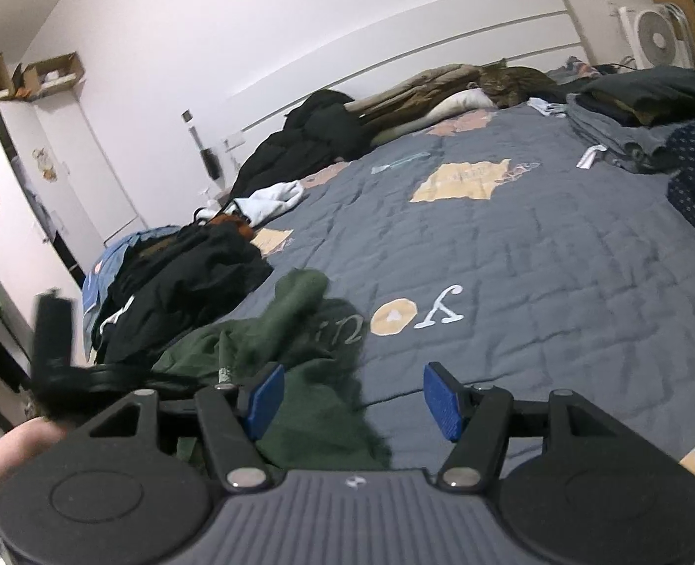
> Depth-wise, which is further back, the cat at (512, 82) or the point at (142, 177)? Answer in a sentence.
The point at (142, 177) lies farther out.
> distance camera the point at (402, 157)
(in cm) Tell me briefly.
About 101.0 cm from the camera.
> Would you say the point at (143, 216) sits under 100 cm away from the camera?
no
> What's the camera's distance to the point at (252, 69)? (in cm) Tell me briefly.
Maybe 160.6 cm.
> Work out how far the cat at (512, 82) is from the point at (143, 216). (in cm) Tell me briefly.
237.2 cm
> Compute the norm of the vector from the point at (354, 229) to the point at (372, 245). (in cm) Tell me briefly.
About 10.9 cm, straight-line.
